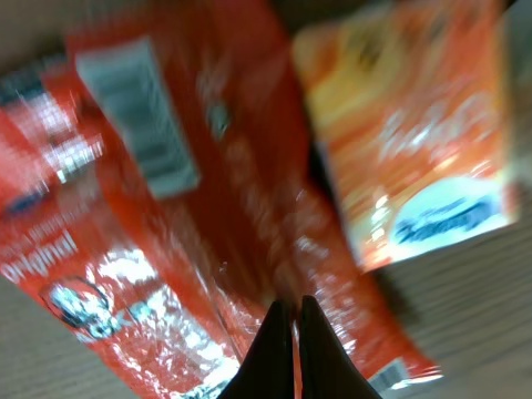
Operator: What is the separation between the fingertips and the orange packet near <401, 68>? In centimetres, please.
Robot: 7.3
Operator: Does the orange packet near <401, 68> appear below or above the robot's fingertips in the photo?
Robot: above
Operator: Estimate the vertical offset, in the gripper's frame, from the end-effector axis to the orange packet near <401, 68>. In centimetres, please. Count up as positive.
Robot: 6.3
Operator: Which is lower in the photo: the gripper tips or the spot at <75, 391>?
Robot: the spot at <75, 391>
